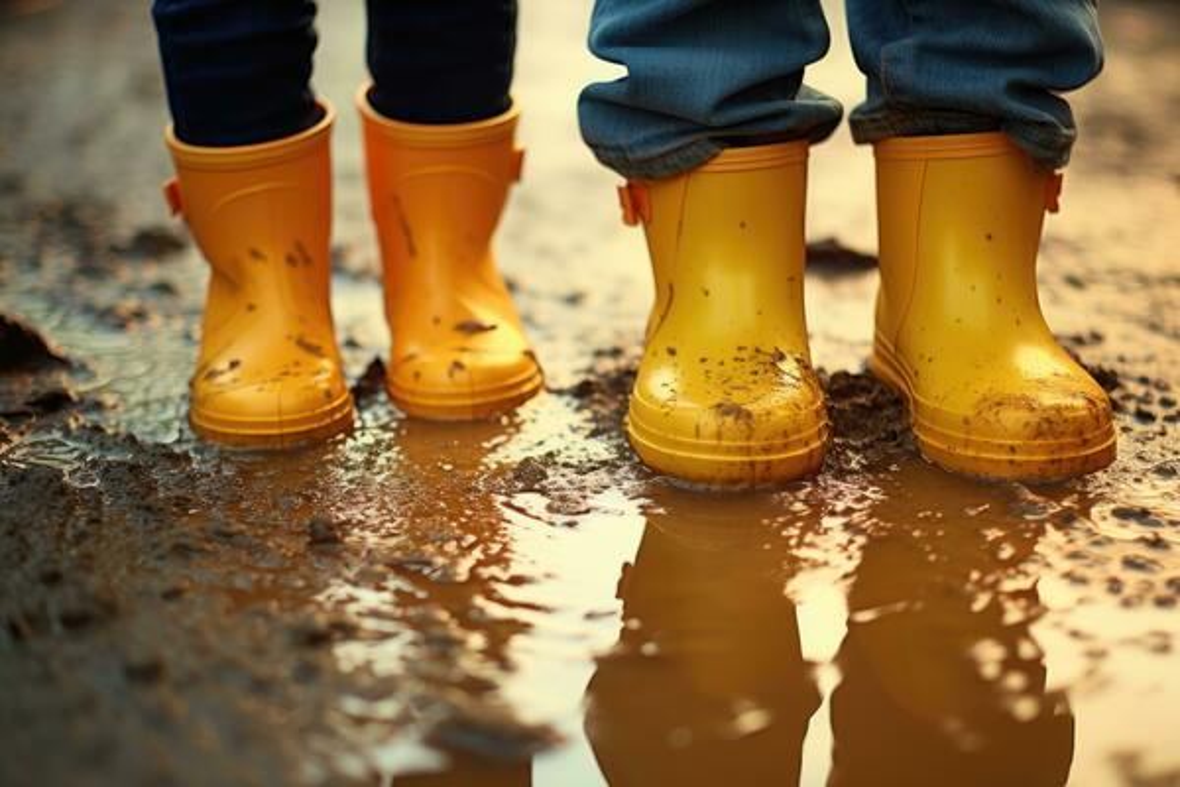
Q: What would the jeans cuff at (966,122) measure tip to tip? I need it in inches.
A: About 5.2 inches.
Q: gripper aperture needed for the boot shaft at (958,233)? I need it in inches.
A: Around 3.8 inches across.
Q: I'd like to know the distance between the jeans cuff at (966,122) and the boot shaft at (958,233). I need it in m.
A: Estimated: 0.065 meters.
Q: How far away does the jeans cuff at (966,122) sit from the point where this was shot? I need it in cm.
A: 130.5 centimeters or so.
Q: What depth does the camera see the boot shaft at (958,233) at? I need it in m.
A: Estimated at 1.317 meters.
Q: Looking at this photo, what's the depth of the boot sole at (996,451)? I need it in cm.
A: About 128.1 centimeters.
